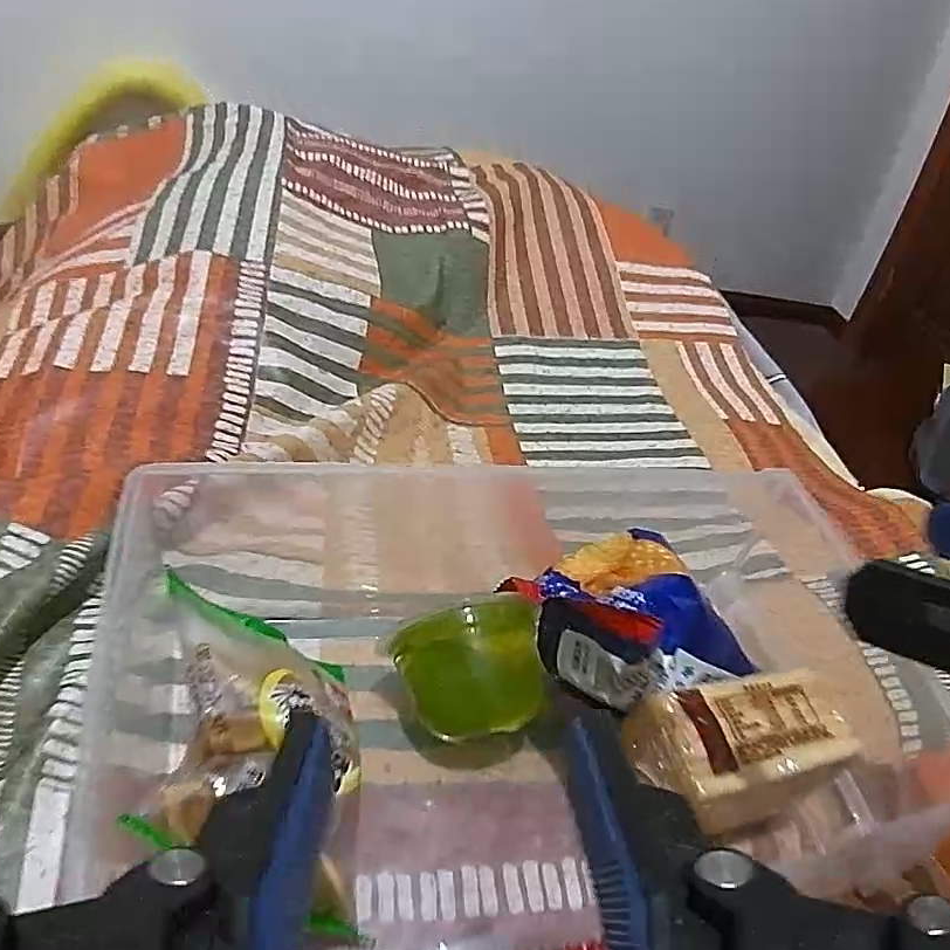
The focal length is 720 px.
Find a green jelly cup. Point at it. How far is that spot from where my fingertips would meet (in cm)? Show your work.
Where the fingertips would meet: pixel (453, 736), depth ~ 13.1 cm
Green jelly cup: pixel (468, 661), depth ~ 22.0 cm
Forward = object depth - fingertip depth = 22.0 - 13.1 = 8.9 cm
Right of the fingertips ~ 0.4 cm
Down from the fingertips ~ 0.0 cm
Distance = sqrt(forward**2 + right**2 + down**2) = sqrt(8.9**2 + 0.4**2 + 0.0**2) = 8.9 cm
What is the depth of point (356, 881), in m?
0.202
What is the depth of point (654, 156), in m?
1.541
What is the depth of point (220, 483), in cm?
22.2
